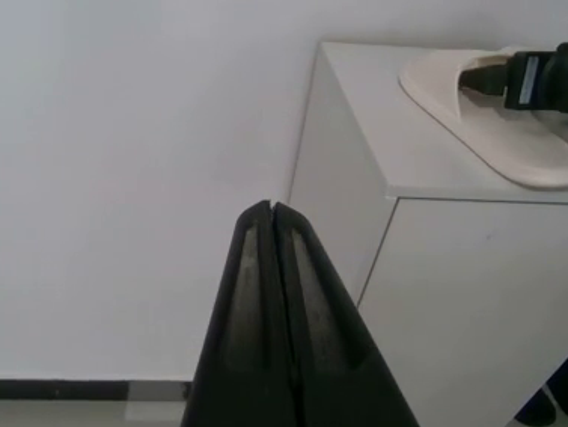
In this image, which is closer: pixel [380, 255] or pixel [94, 396]?

pixel [380, 255]

Guess how far pixel [400, 278] is from the lens.

approx. 0.445 meters

How far is pixel [134, 204] to pixel [143, 196]?

approx. 0.022 meters

